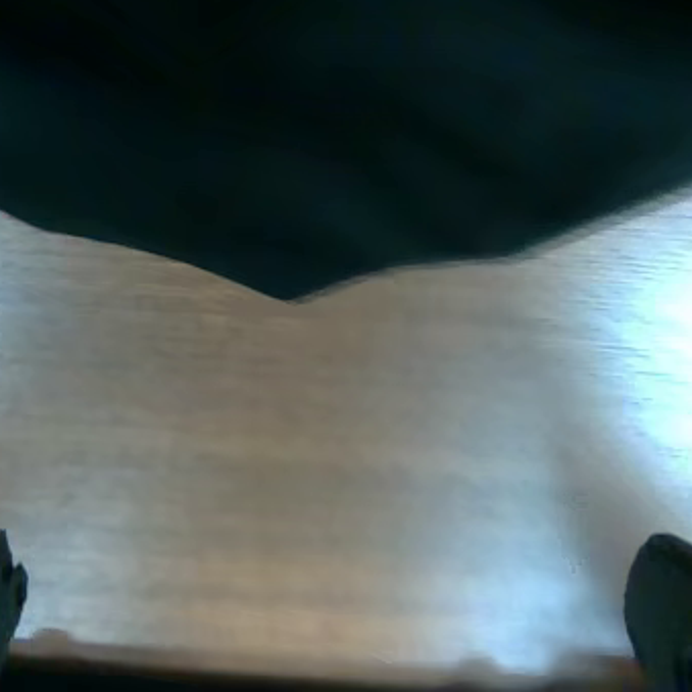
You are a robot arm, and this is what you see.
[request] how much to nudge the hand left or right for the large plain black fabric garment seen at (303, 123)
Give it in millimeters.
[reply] left: 7mm
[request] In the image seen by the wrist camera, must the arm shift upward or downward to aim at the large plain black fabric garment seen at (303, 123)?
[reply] up
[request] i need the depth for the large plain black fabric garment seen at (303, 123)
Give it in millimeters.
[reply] approximately 192mm
